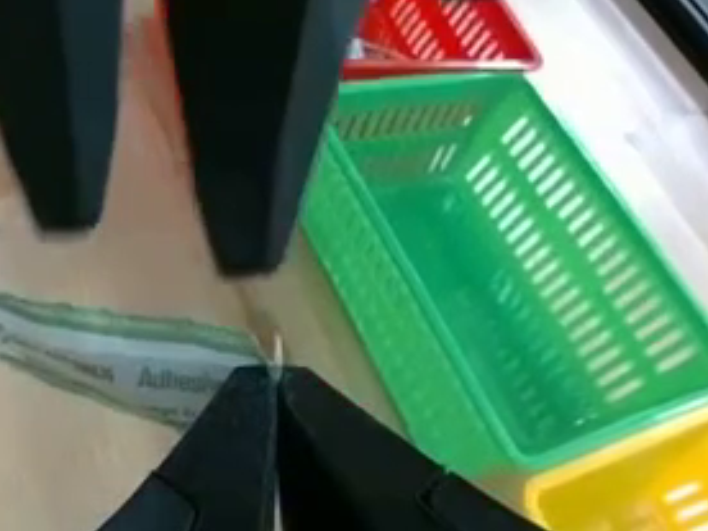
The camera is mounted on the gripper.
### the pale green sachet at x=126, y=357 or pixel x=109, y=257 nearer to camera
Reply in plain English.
Comparing the pale green sachet at x=126, y=357 and pixel x=109, y=257, the smaller distance from the camera belongs to the pale green sachet at x=126, y=357.

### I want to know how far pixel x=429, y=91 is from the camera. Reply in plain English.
From the viewpoint of this photo, pixel x=429, y=91 is 340 millimeters away.

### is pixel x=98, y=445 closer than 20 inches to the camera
Yes

